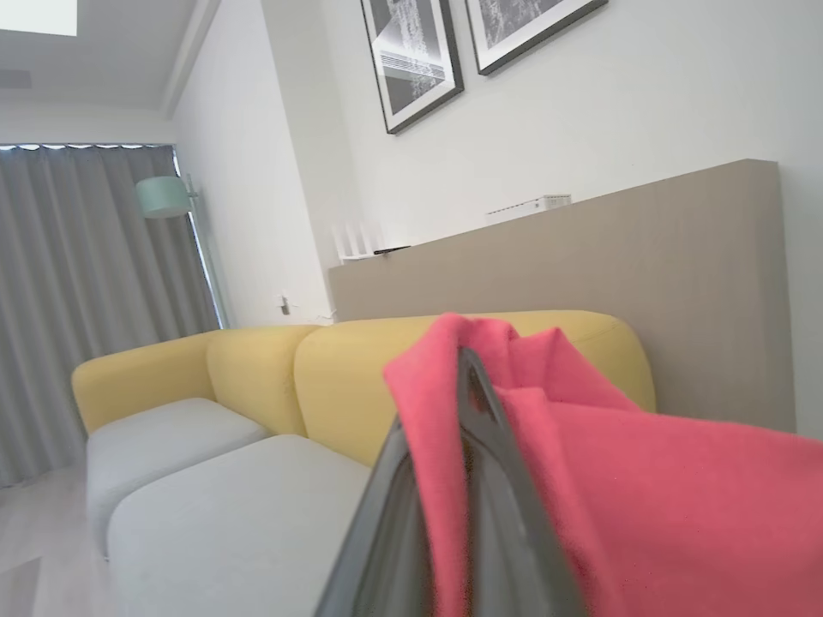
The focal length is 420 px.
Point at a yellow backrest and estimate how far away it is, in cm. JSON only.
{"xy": [345, 352], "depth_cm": 120.3}
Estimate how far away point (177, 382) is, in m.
2.301
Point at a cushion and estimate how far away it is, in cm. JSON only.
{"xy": [174, 435], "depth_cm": 160.1}
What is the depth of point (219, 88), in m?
2.175
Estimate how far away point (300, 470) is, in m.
1.075
